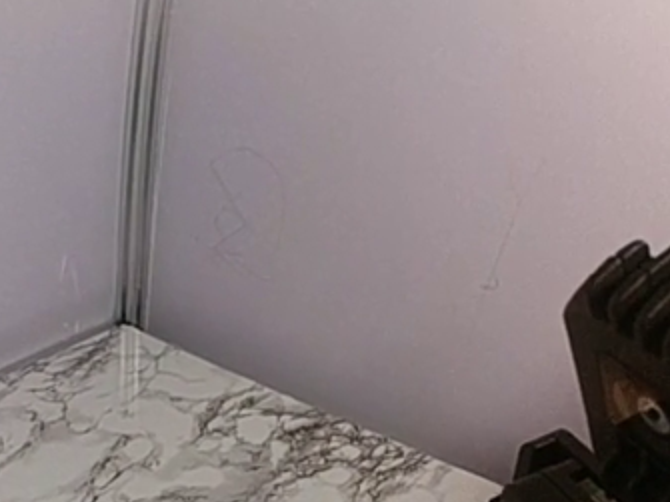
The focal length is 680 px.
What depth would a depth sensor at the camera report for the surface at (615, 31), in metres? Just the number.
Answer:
0.559
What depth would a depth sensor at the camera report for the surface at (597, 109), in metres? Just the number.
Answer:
0.581
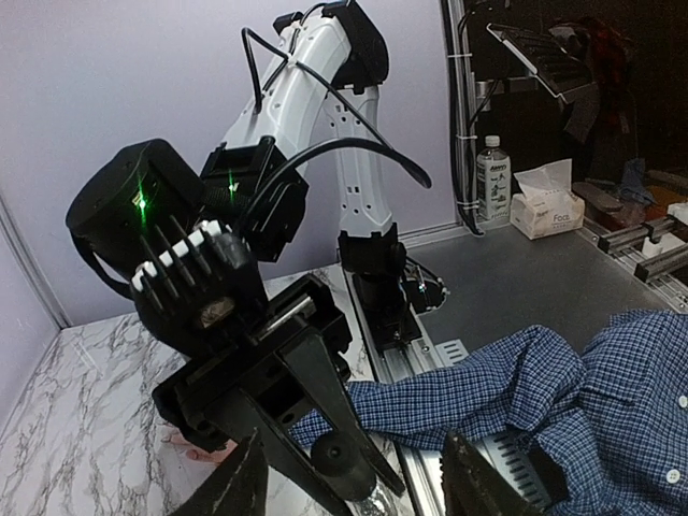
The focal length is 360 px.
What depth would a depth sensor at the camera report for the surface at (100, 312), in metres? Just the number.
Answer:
0.736
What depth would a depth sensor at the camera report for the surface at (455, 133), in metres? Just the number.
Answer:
0.673
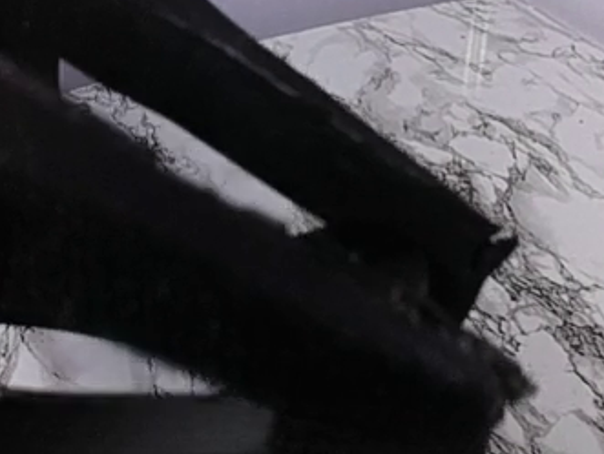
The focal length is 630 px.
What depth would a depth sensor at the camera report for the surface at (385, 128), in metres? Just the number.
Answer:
0.505
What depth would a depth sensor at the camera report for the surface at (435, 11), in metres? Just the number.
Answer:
0.680
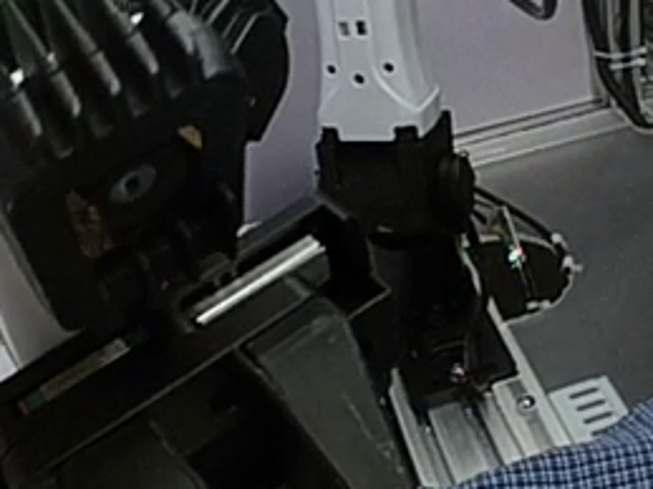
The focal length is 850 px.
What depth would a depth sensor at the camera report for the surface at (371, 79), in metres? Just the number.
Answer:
0.465
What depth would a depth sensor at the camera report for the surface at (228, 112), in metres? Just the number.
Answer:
0.110
